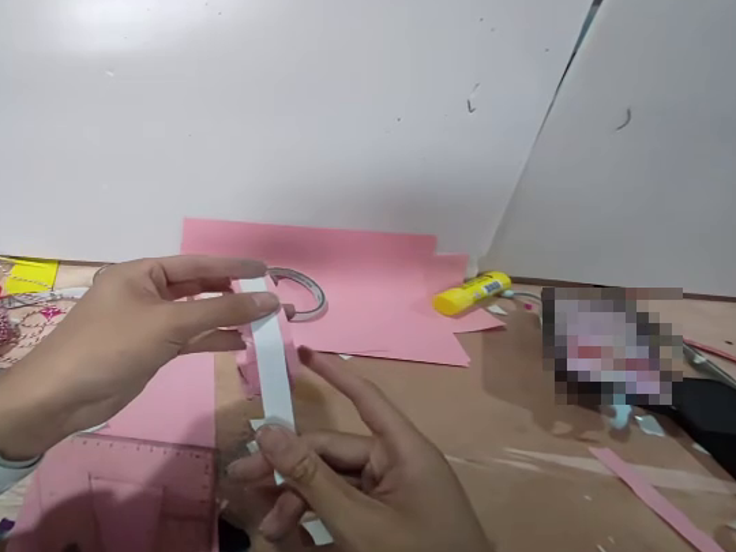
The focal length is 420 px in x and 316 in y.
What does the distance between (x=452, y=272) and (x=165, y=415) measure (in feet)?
1.305

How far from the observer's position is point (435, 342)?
53.9 cm

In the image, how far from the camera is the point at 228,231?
505 millimetres

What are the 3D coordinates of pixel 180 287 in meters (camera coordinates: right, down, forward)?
(-0.114, 0.014, 0.261)

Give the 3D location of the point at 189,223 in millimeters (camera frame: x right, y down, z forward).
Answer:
(-204, -73, 483)

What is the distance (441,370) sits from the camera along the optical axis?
0.508 meters

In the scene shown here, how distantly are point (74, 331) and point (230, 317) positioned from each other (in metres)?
0.077

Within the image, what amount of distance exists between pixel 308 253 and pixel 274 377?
31.5 cm

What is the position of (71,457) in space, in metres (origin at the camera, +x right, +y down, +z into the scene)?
(-0.210, 0.178, 0.305)

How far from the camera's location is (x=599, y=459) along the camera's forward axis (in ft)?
1.550

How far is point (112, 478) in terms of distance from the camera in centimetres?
30.7

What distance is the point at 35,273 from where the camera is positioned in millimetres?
428

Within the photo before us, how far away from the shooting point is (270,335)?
0.245m

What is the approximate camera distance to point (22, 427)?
0.167m

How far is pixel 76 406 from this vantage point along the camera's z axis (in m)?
0.178
